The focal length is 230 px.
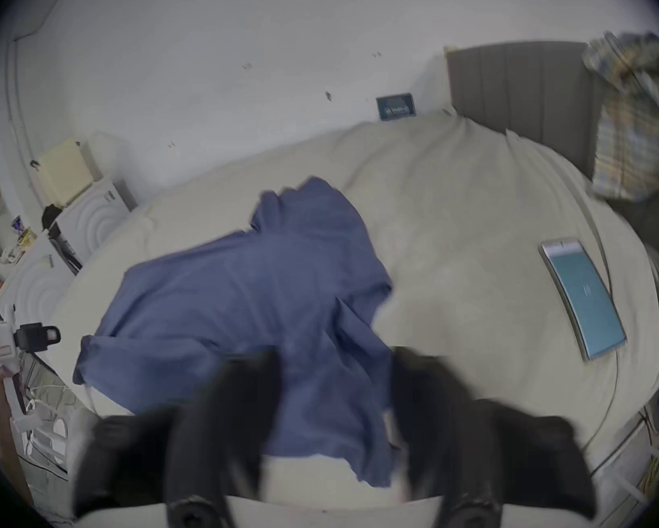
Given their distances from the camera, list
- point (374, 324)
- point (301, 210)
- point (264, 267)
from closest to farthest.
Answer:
point (374, 324), point (264, 267), point (301, 210)

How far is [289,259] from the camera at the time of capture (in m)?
0.305

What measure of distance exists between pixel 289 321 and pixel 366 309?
0.083 meters

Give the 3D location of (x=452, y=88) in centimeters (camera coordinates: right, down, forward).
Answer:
(54.1, -76.4, 70.5)

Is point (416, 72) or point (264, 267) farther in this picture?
point (416, 72)

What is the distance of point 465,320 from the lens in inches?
8.07

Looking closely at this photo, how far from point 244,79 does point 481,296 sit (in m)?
1.269

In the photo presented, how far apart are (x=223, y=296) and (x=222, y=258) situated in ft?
0.286

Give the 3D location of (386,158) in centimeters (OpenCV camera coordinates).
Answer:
(13.9, -25.4, 50.4)

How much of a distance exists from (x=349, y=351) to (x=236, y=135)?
1.248m

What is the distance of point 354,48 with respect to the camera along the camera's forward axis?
28.50 inches

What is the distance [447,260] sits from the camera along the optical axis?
0.859 feet

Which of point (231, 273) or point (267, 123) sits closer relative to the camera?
point (231, 273)

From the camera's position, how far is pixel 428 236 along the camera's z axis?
0.298 m

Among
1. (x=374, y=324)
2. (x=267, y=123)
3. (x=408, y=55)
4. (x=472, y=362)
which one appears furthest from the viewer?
(x=267, y=123)

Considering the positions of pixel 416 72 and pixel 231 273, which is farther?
pixel 416 72

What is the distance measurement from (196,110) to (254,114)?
1.185ft

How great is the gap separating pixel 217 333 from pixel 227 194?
54.2 centimetres

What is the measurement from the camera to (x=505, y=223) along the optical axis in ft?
0.860

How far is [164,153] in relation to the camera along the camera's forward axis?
1.087m

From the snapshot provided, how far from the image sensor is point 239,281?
305 mm

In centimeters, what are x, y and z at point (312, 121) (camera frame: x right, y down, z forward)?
(-8.6, -70.4, 98.8)

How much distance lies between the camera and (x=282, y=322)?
24.2 centimetres
